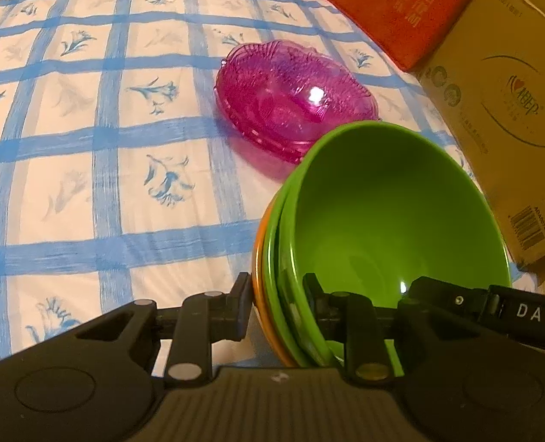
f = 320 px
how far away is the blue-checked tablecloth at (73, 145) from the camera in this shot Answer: 25.8 cm
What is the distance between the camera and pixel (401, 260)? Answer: 19.5 cm
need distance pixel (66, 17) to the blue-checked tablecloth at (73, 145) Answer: 25.9 cm
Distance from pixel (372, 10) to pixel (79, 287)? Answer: 64.3 cm
